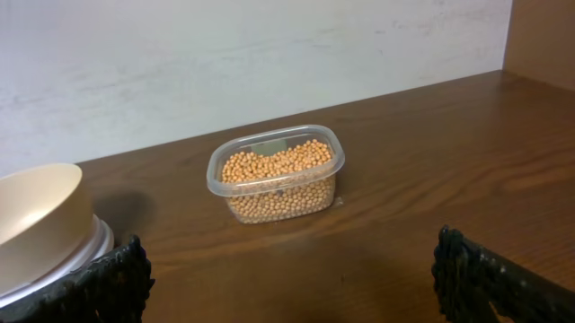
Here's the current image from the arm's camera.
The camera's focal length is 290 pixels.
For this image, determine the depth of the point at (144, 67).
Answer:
About 53.5 cm.
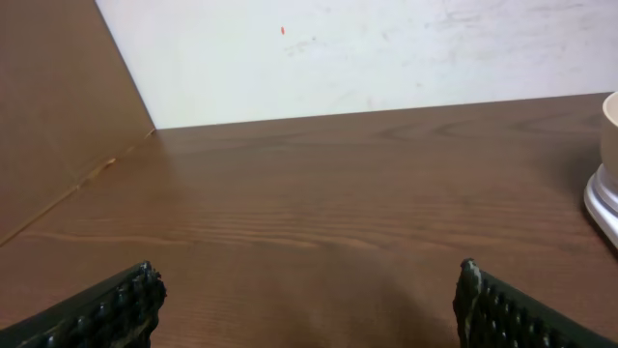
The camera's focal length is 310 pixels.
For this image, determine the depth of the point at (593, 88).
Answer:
About 51.1 cm.
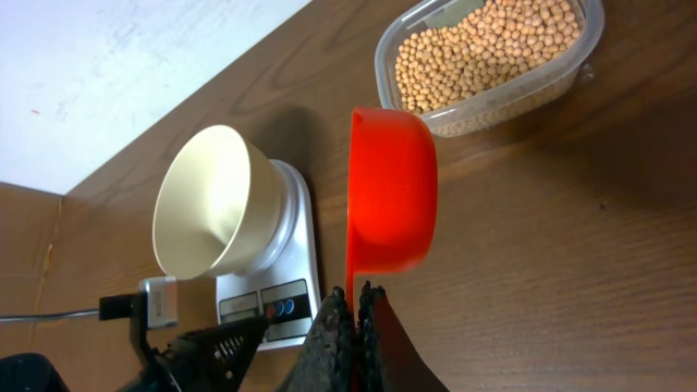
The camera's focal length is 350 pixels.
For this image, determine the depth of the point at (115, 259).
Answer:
About 66.3 cm.
